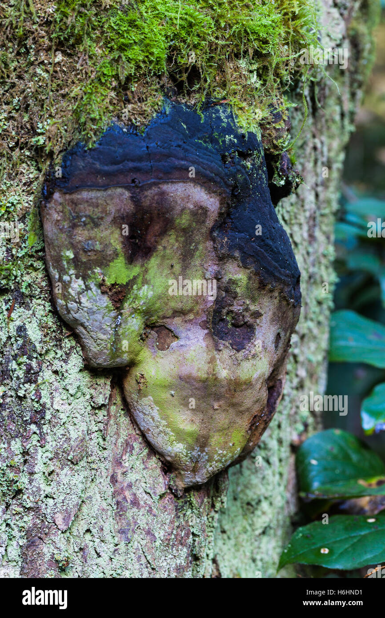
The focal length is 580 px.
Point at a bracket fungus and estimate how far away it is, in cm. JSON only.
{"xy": [177, 280], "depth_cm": 36.3}
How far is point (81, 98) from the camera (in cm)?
34.7
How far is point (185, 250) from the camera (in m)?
0.362
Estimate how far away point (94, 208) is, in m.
0.336
